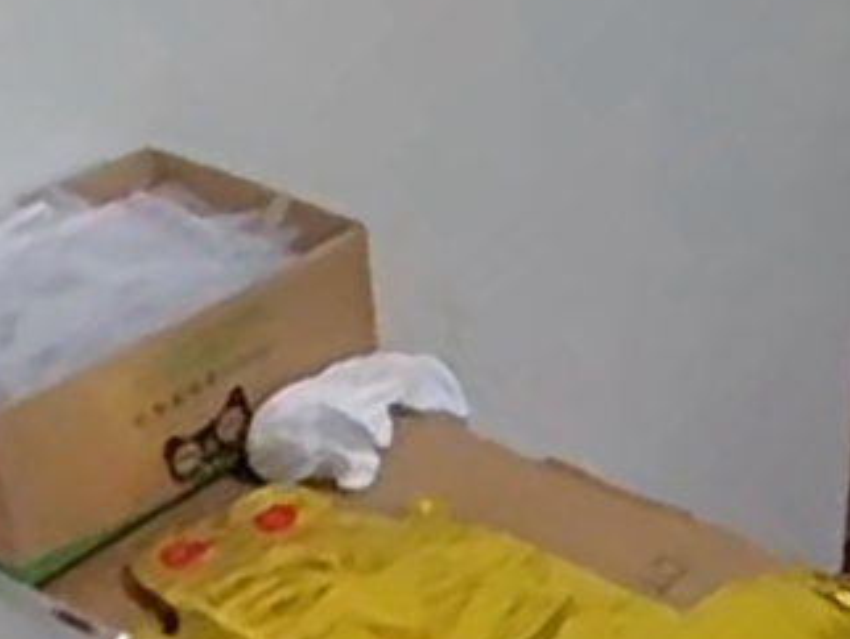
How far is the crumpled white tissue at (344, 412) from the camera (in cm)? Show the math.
Edges: (251, 471), (457, 378)
Physical size: about 8.7 cm
Apparent size = sqrt((457 - 251)^2 + (471 - 378)^2) = 226 px
Focal length: about 1950 px
Depth = focal length * physical size / apparent size = 1950 * 8.7 / 226 = 75.1 cm
